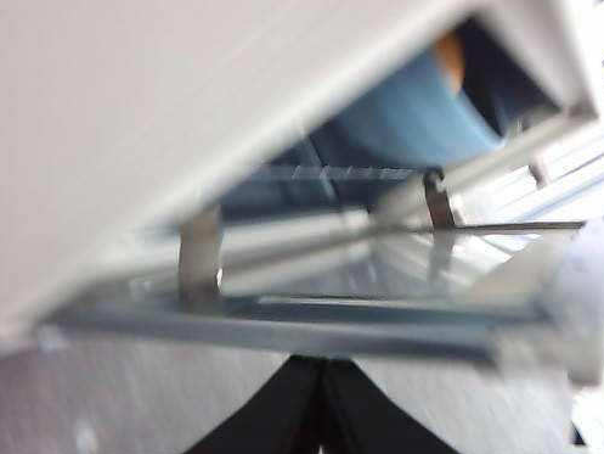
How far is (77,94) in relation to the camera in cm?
12.2

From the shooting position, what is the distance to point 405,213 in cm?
43.3

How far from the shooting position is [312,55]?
0.322 ft

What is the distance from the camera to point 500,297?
123 millimetres

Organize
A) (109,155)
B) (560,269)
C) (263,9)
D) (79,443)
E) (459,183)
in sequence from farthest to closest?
(459,183) → (79,443) → (560,269) → (109,155) → (263,9)

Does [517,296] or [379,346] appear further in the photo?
[517,296]

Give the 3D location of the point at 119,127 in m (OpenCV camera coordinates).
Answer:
(-0.038, -0.021, 0.118)

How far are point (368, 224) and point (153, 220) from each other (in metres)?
0.346

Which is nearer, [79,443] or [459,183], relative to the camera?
[79,443]

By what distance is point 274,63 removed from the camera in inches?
3.98

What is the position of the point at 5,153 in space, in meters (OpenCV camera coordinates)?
(-0.070, -0.017, 0.134)

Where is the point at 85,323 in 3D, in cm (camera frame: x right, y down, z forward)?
(-5.5, 2.5, 14.3)

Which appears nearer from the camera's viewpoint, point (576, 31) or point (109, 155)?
point (109, 155)

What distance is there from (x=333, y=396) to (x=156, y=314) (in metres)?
0.055

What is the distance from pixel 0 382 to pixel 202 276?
0.344 feet

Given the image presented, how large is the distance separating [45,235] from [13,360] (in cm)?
10.7

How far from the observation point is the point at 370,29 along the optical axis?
0.094 metres

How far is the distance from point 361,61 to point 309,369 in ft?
0.194

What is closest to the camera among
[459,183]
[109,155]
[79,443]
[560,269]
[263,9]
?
[263,9]

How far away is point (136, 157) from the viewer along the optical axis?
0.118 metres

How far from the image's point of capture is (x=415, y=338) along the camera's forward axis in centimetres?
10.1

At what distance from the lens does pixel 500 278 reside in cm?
16.1
